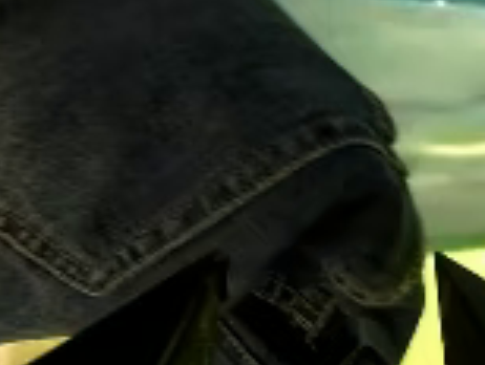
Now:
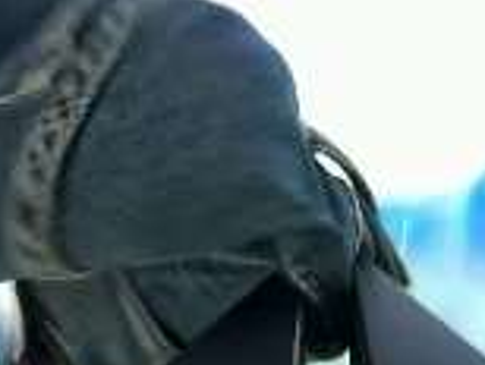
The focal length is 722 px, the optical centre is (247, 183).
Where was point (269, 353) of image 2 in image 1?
on the gripper
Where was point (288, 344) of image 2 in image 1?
on the gripper
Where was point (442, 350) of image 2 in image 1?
on the gripper
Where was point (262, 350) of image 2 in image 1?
on the gripper
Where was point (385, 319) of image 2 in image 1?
on the gripper
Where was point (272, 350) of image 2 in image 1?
on the gripper
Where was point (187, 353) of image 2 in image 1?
on the gripper
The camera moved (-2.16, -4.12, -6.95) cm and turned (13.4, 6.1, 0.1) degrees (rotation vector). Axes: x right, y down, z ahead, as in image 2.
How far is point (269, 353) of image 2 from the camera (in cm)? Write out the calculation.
Same point in image 1: it moves with the camera, so can't triangulate
Depth ≈ 11.5 cm
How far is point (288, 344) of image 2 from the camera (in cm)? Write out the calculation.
Same point in image 1: it moves with the camera, so can't triangulate
Depth ≈ 12.0 cm
